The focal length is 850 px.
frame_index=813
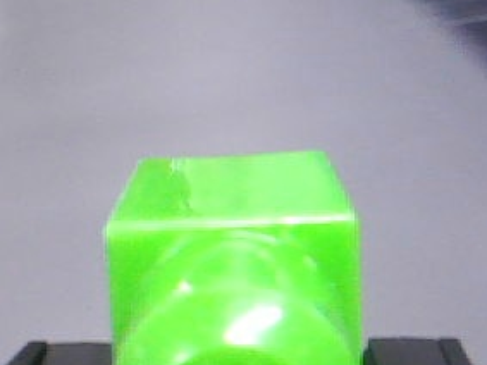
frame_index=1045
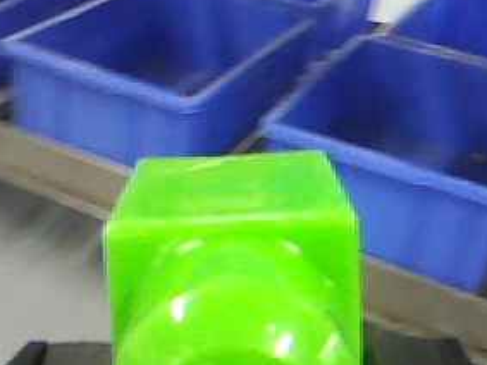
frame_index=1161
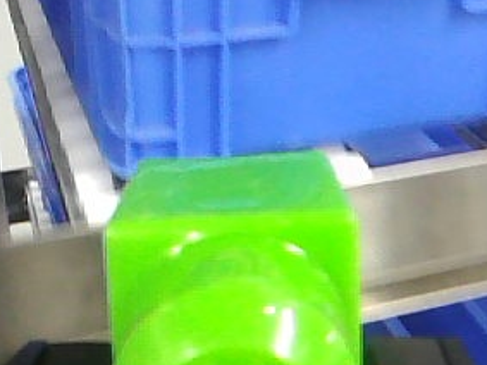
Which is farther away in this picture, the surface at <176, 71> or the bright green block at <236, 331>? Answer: The surface at <176, 71>.
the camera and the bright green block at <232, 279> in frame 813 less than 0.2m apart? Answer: Yes.
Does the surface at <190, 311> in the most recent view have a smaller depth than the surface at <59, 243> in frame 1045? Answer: Yes.
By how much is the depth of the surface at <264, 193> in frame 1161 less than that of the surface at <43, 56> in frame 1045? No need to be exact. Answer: 1.2m.
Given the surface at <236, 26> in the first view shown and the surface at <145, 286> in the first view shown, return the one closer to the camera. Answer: The surface at <145, 286> in the first view shown.
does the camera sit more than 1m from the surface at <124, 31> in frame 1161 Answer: No.
